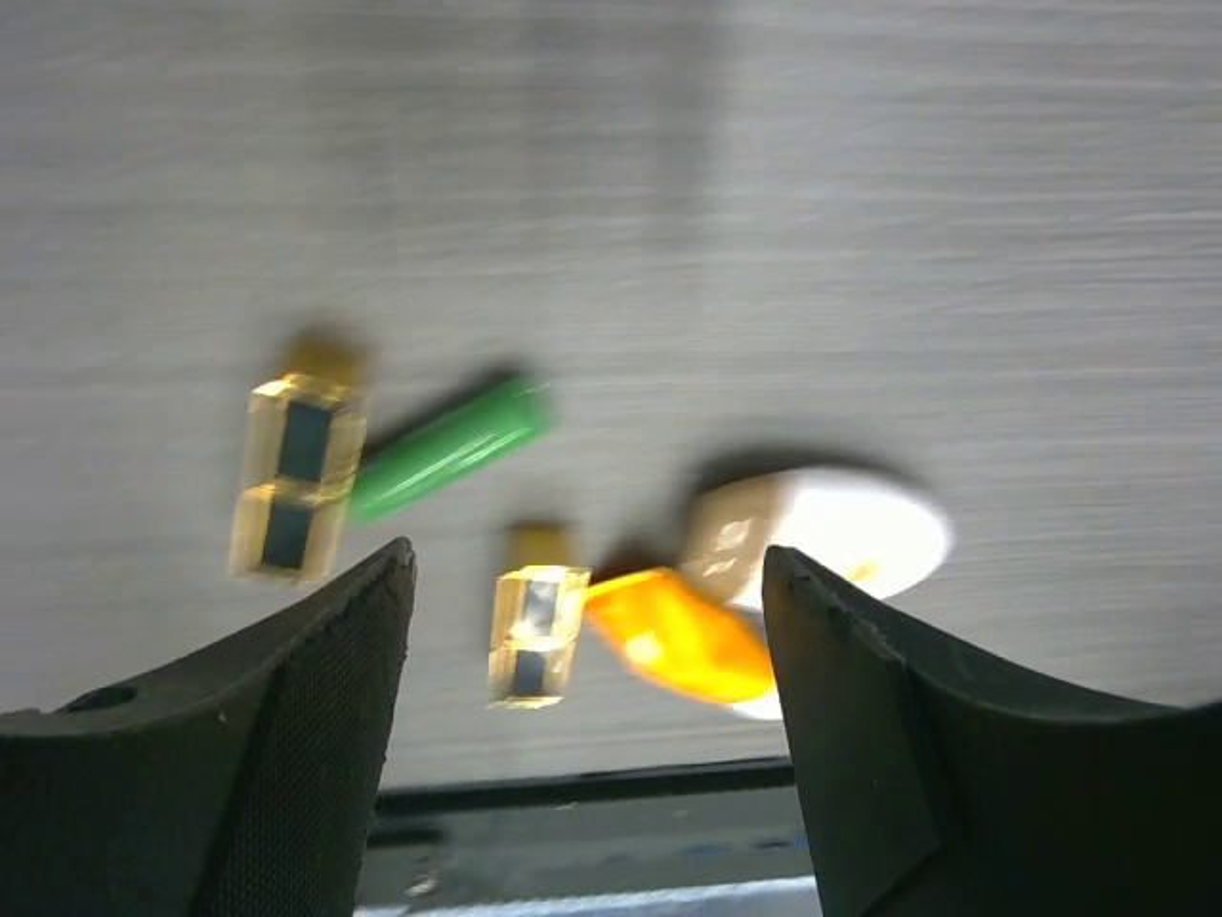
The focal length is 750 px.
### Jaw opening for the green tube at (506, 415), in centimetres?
1.8 centimetres

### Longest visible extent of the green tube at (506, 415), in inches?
2.6 inches

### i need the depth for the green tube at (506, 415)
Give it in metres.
0.213 metres

